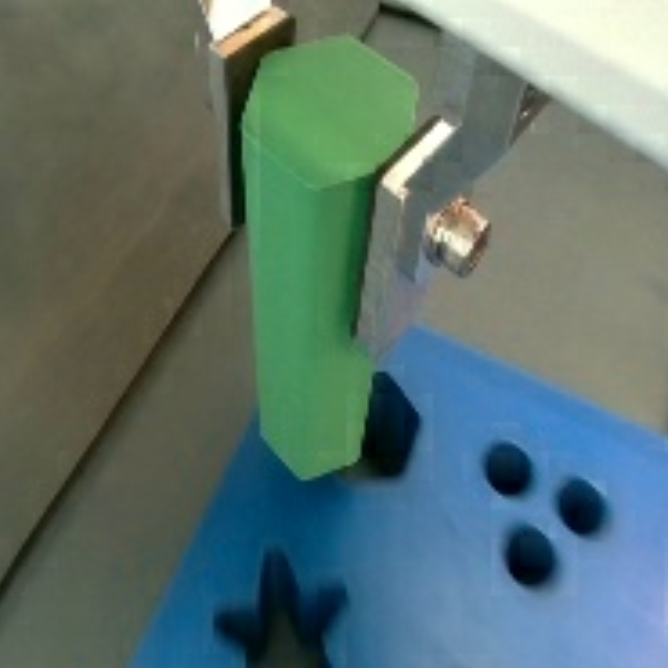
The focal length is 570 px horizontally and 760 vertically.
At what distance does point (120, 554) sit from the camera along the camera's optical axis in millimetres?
245

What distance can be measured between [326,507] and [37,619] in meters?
0.134

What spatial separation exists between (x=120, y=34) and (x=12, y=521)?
7.62 inches

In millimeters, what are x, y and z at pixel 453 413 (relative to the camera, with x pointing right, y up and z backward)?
(47, -24, -231)

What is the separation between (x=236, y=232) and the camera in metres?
0.351

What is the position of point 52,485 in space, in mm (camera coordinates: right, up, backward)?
(-132, -53, -251)

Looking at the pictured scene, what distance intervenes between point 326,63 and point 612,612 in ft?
0.528

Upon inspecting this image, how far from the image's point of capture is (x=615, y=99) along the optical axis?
0.071 metres

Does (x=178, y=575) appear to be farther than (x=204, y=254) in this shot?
No

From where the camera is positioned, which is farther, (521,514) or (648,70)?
(521,514)

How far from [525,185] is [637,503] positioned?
0.206 m

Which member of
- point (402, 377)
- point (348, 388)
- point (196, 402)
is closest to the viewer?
point (348, 388)

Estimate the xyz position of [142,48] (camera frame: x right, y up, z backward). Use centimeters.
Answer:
(-10.4, 11.7, -30.3)

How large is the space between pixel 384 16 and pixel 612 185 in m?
0.212

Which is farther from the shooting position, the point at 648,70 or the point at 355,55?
the point at 355,55

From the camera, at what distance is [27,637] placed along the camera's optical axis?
0.736ft

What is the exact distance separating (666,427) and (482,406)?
0.393 ft

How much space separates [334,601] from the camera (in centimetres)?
19.9

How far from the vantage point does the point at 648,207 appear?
1.226 feet

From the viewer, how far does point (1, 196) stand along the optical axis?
0.811ft

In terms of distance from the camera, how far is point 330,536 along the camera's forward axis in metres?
0.203

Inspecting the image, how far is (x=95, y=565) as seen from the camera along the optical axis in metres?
0.242

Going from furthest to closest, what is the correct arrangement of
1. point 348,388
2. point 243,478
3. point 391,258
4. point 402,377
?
point 402,377, point 243,478, point 348,388, point 391,258
